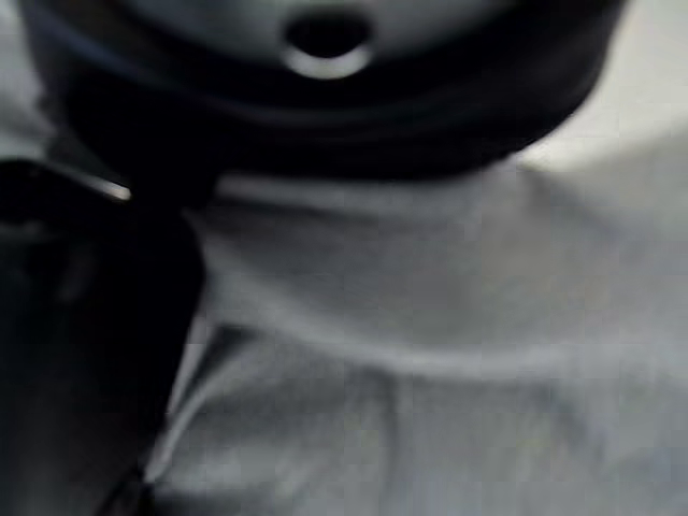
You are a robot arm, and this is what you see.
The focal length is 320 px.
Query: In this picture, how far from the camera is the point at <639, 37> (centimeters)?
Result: Looks like 6.3 centimeters.
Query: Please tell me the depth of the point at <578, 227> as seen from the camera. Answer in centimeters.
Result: Depth: 7.1 centimeters.
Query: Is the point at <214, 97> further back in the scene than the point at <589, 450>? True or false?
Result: False.
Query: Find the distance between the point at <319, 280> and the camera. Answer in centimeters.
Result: Roughly 6.3 centimeters from the viewpoint.
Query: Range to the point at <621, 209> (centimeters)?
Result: Estimated at 7.0 centimeters.
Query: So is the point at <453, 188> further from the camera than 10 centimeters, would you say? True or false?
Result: False.
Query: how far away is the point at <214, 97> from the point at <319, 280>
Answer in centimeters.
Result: They're about 3.6 centimeters apart.
